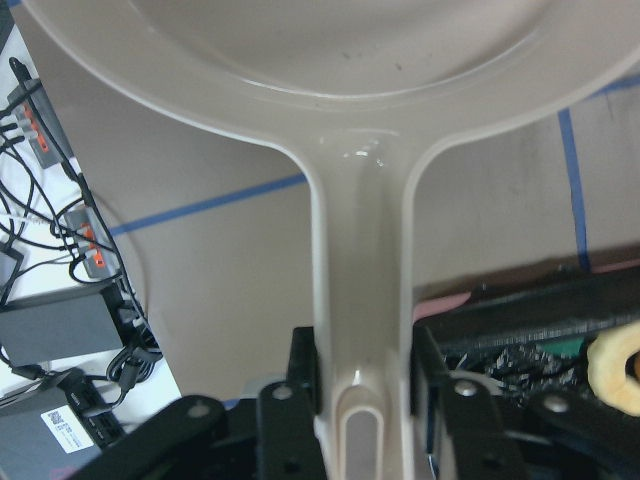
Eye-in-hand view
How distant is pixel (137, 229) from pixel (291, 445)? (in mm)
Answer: 475
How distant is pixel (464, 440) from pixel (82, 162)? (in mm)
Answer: 514
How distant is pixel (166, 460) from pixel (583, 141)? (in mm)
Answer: 450
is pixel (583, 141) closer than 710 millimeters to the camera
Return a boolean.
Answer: true
